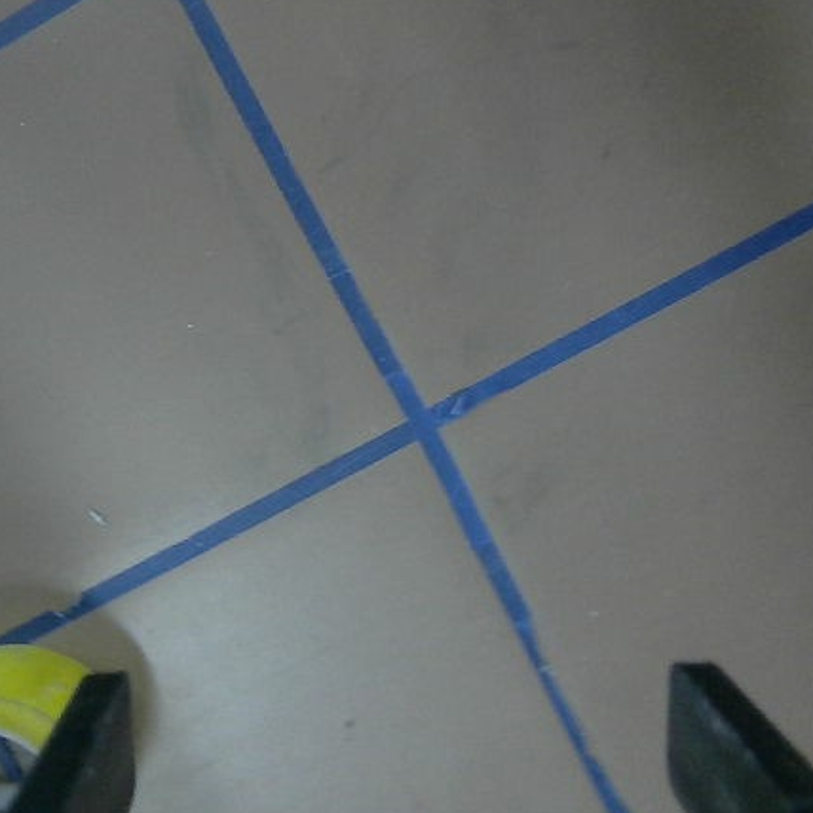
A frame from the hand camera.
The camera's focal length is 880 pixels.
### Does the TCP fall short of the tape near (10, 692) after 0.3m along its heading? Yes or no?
no

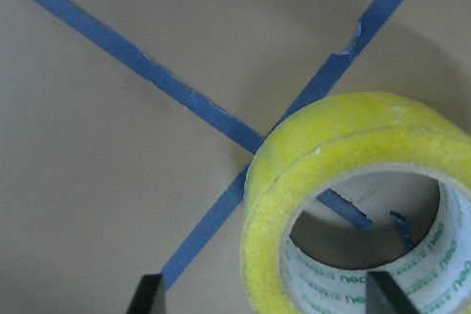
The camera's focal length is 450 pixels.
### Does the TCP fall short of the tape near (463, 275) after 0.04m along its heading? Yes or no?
no

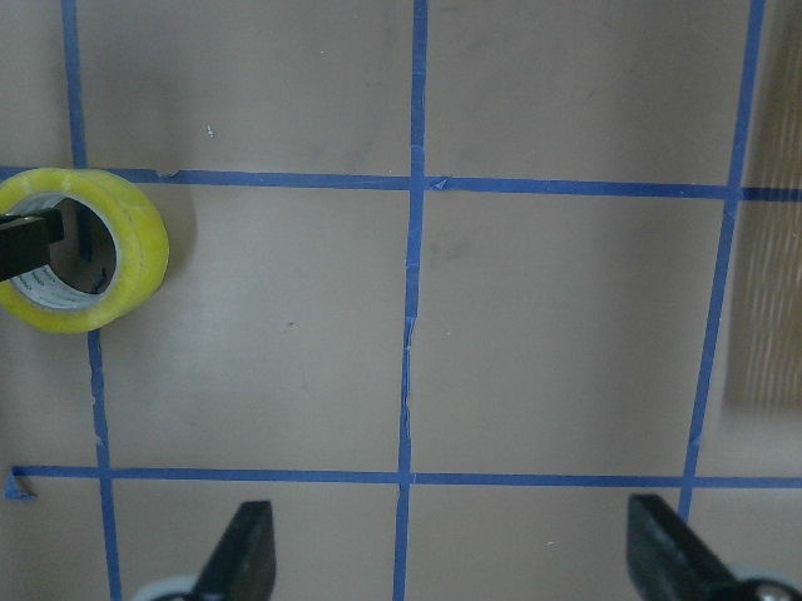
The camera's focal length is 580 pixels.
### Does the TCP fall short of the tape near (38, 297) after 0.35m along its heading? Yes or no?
no

